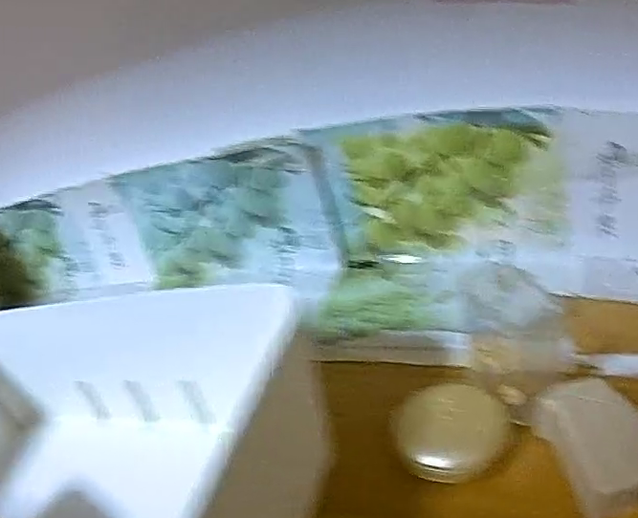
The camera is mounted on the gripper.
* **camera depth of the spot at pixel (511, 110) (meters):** 0.318
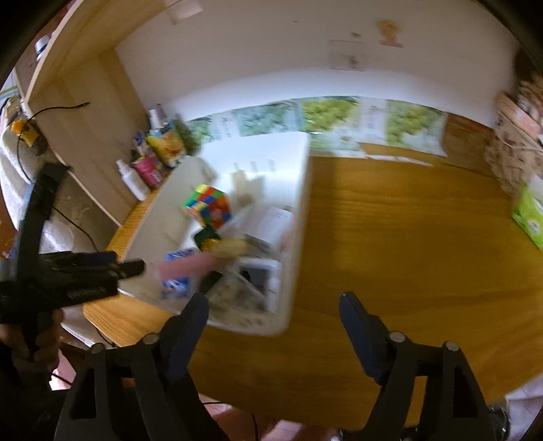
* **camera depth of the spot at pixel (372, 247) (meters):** 0.285
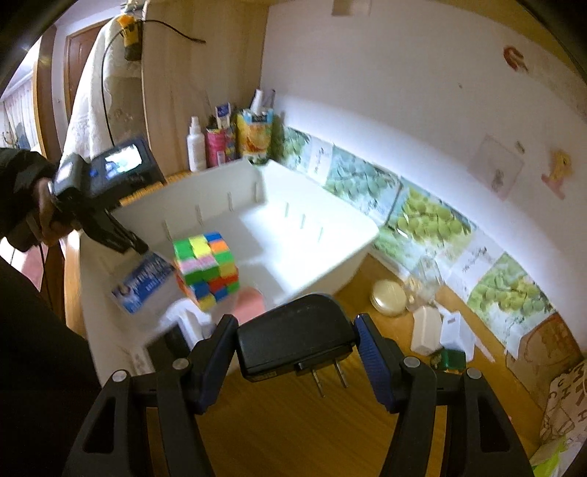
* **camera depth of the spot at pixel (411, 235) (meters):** 0.375
